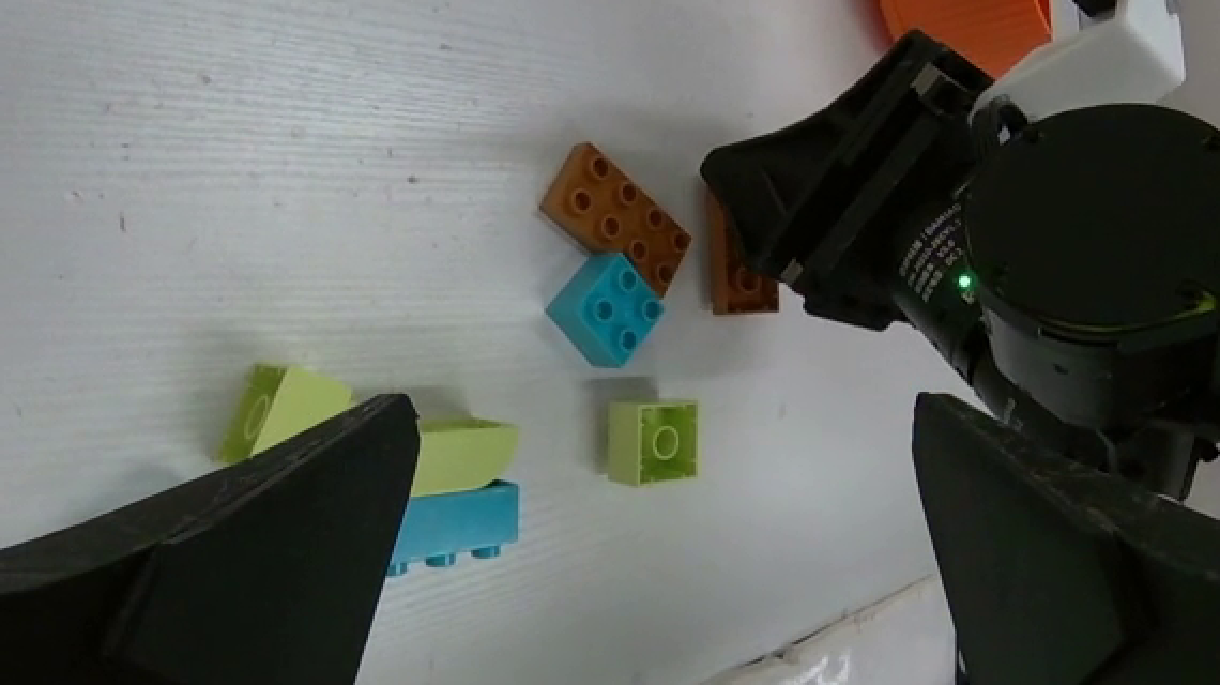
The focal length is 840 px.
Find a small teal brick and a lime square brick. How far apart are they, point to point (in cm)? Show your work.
Small teal brick: pixel (606, 309), depth ≈ 31.2 cm
Lime square brick: pixel (653, 435), depth ≈ 32.4 cm
Offset in the image plane ≈ 5.1 cm
Depth offset = 32.4 − 31.2 = 1.2 cm
Straight-line distance = √(offset in the image plane² + depth offset²) = √(5.1² + 1.2²) = 5.2 cm
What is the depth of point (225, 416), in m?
0.242
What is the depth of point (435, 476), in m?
0.254
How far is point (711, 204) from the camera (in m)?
0.370
